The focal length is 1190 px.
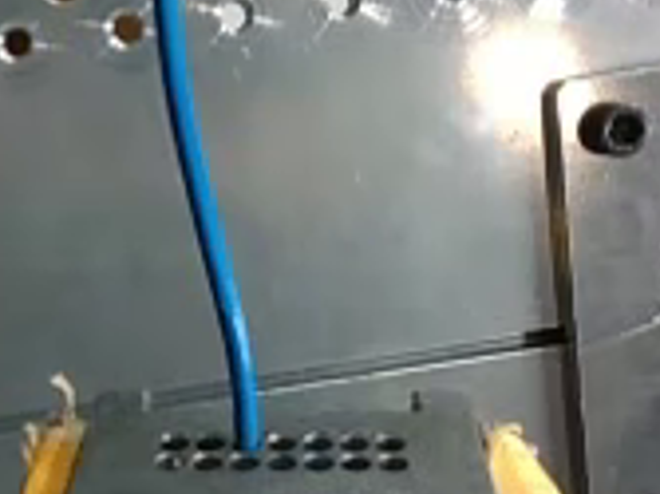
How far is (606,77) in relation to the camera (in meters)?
0.23

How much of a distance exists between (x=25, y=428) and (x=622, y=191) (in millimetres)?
123

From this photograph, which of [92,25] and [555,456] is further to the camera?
[555,456]

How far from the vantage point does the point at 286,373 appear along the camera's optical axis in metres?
0.23

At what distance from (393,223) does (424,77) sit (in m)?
0.03

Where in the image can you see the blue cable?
(195, 160)

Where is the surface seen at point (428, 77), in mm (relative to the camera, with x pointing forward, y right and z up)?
(227, 18, 32)

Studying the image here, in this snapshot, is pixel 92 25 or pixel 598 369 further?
pixel 598 369

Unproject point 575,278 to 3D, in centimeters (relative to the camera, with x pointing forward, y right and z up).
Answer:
(23.4, 4.7, -0.6)

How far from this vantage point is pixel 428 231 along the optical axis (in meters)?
0.23

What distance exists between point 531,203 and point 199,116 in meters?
0.07

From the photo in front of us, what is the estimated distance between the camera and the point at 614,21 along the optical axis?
23.1cm

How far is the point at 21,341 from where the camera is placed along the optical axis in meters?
0.22

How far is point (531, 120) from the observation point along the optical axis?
23.1cm

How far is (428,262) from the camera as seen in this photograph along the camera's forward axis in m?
0.23

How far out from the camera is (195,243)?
22.3 centimetres

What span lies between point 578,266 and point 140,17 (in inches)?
3.77
